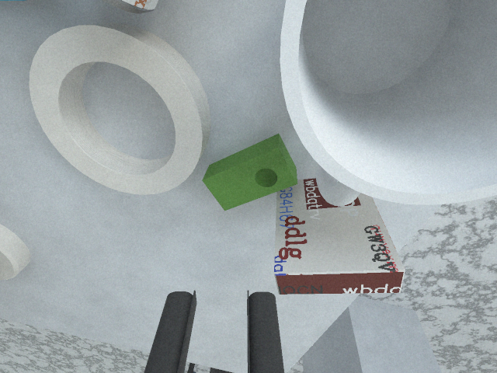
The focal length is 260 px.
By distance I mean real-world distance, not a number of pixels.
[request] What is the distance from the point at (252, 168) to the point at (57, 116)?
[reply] 0.13 m
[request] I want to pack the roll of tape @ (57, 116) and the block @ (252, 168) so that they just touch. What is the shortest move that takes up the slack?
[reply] 0.01 m
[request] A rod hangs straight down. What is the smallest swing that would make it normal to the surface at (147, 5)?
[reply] 83 deg
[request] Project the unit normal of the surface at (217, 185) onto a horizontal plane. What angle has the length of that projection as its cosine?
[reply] 90 deg
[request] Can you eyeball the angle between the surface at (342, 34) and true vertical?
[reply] 90 deg
